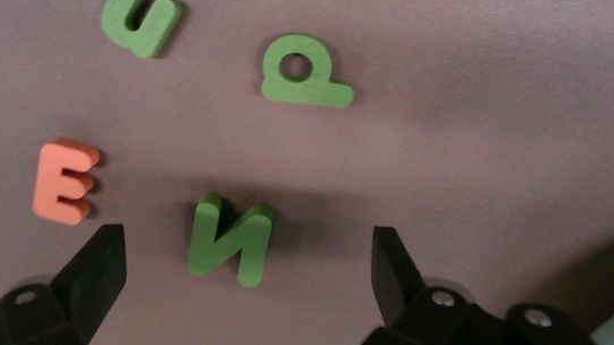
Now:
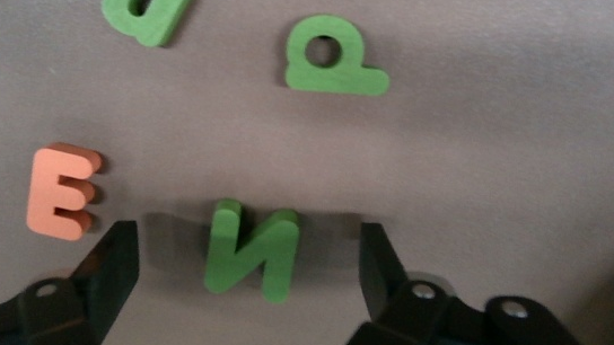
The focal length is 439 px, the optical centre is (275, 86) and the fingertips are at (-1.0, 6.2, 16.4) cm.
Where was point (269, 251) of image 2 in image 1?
[244, 241]
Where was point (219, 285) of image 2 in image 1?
[200, 269]
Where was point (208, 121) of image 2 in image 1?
[194, 123]
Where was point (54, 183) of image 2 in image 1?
[58, 174]
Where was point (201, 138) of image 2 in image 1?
[188, 138]
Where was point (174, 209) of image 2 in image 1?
[163, 199]
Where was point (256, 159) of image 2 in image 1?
[236, 159]
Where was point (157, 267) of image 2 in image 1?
[147, 250]
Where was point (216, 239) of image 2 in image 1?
[197, 230]
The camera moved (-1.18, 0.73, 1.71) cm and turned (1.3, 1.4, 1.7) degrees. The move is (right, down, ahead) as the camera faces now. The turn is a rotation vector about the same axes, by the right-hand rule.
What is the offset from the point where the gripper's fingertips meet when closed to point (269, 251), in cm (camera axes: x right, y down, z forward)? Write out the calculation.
In image 1: (244, 241)
Lens distortion: small
Without the rotation = (244, 241) rotated by (-1.3, -1.4, -1.7) degrees = (238, 254)
Shift in x = 238 - 269 = -31 px
Pixels from centre = 238 - 275 = -37 px
Depth = (focal length * move right - pixels from centre * move ahead) / shift = (439 * (-1.18) - (-37) * 1.71) / (-31) = (-518.02 - (-63.27)) / (-31) = -454.75 / (-31) = 14.7 cm
Right of the camera = (x - centre x) * depth / focal length = (269 - 275) * 14.7 / 439 = -0.2 cm
Down from the camera = (y - centre y) * depth / focal length = (251 - 86) * 14.7 / 439 = 5.5 cm
Offset = (right, down, depth) - fingertips = (-0.2, 5.5, 14.7) - (-1.0, 6.2, 16.4) = (0.8, -0.7, -1.7) cm
If I closed now, would that point be between the fingertips? yes
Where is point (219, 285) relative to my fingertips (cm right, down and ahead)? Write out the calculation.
In image 1: (200, 269)
Lens distortion: small
Without the rotation = (200, 269) rotated by (-1.3, -1.4, -1.7) degrees = (194, 284)
Shift in x = 194 - 219 = -25 px
Pixels from centre = 194 - 275 = -81 px
Depth = (focal length * move right - pixels from centre * move ahead) / shift = (439 * (-1.18) - (-81) * 1.71) / (-25) = (-518.02 - (-138.51)) / (-25) = -379.51 / (-25) = 15.2 cm
Right of the camera = (x - centre x) * depth / focal length = (219 - 275) * 15.2 / 439 = -1.9 cm
Down from the camera = (y - centre y) * depth / focal length = (285 - 86) * 15.2 / 439 = 6.9 cm
Offset = (right, down, depth) - fingertips = (-1.9, 6.9, 15.2) - (-1.0, 6.2, 16.4) = (-0.9, 0.7, -1.2) cm
If I closed now, would that point be between the fingertips? yes
